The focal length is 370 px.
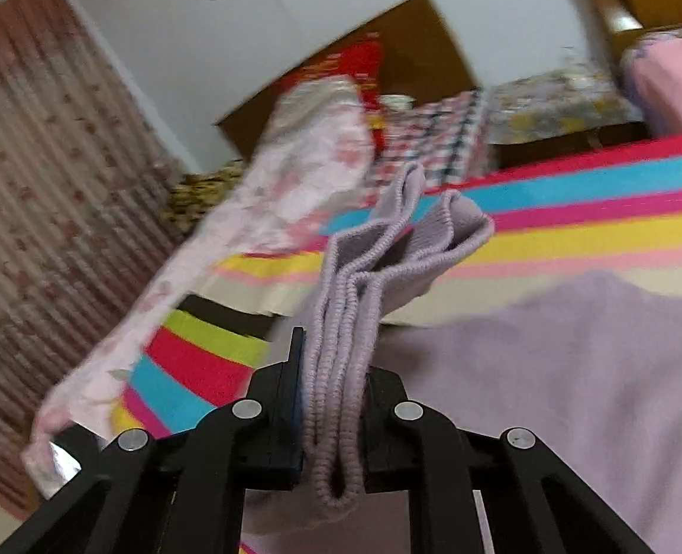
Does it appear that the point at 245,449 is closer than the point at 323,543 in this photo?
Yes

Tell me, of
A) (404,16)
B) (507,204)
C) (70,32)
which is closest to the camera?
(507,204)

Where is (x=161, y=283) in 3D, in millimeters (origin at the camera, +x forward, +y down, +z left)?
(1225, 32, 651)

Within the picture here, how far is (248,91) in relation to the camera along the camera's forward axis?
1.754 metres

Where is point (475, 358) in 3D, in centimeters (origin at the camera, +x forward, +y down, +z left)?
(25.4, 6.1, -9.9)

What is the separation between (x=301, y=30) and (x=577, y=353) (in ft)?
5.549

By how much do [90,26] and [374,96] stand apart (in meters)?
2.200

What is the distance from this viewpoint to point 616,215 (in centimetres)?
26.7

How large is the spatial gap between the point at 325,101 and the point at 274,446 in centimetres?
130.0

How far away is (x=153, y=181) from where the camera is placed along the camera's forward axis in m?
2.090

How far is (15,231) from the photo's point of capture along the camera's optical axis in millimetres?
1387

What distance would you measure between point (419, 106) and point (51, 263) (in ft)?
6.767

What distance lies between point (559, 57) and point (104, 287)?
2511 mm

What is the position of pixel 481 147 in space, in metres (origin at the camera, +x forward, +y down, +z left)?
(1.018, -0.390, -0.438)

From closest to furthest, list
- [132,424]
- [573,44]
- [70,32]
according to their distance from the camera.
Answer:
[132,424] < [573,44] < [70,32]

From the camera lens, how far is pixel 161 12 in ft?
4.932

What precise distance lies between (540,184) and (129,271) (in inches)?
85.26

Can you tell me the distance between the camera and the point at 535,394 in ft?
0.669

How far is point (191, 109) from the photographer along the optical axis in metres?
2.001

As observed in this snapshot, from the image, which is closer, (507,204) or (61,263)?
(507,204)

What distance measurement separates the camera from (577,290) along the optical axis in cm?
22.8

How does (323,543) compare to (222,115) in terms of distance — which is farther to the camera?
(222,115)

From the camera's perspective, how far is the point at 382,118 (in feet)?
4.075
